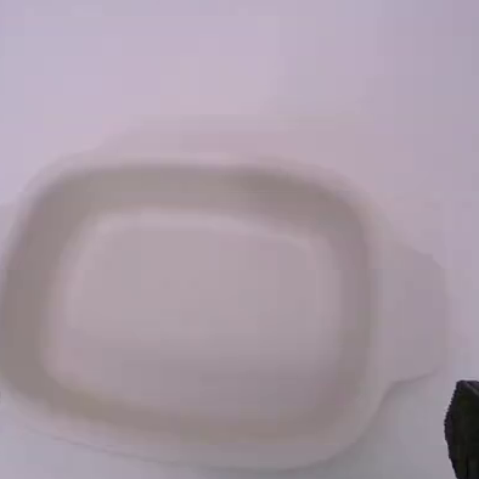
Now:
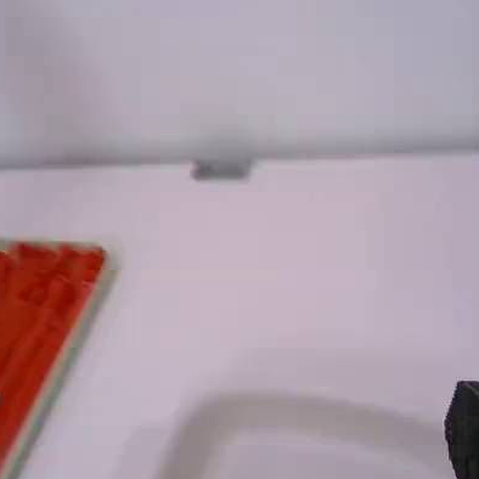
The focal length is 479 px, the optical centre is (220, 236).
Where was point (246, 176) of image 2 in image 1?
out of view
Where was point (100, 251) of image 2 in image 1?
out of view
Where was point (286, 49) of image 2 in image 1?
out of view
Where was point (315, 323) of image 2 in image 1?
[186, 99]
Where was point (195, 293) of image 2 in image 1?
[47, 74]
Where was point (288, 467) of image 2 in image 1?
[153, 244]
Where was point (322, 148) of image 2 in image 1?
out of view
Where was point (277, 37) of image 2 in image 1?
out of view
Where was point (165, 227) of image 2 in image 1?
[9, 0]
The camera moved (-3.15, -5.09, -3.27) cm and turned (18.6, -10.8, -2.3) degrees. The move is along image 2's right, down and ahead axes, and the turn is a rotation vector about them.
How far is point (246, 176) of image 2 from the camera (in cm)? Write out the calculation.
In image 1: out of view, so can't triangulate
Depth ~ 50.2 cm
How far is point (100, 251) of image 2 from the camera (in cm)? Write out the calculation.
In image 1: out of view, so can't triangulate
Depth ~ 45.8 cm
